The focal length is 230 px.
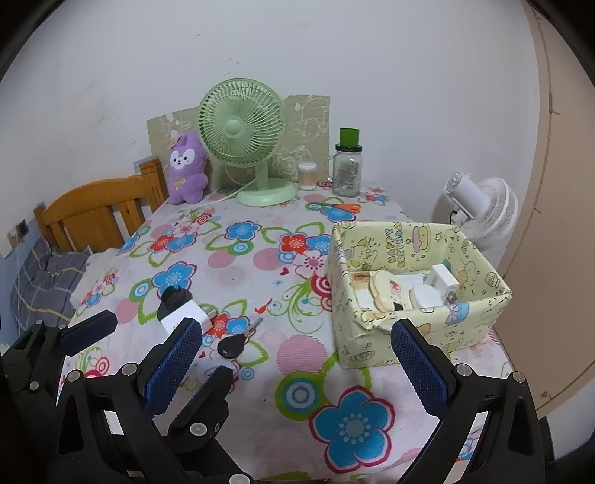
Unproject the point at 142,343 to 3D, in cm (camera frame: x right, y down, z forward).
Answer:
(-21.2, 12.3, 25.0)

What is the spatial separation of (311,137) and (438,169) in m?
0.487

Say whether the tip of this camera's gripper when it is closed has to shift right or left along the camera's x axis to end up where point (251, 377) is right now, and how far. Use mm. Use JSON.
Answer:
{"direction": "left", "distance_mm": 50}

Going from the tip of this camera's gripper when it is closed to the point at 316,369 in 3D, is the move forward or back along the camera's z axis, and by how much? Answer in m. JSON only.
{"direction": "forward", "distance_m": 0.101}

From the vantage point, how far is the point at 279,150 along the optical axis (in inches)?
26.00

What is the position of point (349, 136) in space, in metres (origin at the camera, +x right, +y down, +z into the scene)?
(0.137, -0.301, 0.516)

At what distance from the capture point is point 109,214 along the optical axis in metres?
0.700

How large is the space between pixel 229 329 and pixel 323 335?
0.121 metres

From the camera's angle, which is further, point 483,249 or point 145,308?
point 483,249

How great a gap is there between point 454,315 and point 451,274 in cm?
14.9

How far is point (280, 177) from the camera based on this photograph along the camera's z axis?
2.332 ft

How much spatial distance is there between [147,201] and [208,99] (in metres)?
0.499

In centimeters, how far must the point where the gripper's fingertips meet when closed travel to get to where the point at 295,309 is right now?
17.9

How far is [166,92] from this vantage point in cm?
50.3

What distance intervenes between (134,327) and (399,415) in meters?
0.367

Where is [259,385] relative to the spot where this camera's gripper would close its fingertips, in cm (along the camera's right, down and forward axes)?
(-4.0, 10.4, 8.7)

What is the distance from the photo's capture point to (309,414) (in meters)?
0.188

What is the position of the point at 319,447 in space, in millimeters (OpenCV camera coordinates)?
(23, 181, 158)

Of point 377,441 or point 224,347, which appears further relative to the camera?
point 224,347

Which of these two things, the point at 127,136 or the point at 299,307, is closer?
the point at 299,307

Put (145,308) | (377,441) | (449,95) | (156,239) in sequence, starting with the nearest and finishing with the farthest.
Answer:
(377,441) → (145,308) → (156,239) → (449,95)

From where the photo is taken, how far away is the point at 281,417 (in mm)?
186

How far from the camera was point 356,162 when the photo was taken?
0.552 metres

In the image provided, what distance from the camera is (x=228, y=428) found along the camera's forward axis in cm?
17.3

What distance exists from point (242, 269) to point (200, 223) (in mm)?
222

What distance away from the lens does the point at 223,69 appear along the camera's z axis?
48.8cm

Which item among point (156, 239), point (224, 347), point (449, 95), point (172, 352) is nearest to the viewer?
point (172, 352)
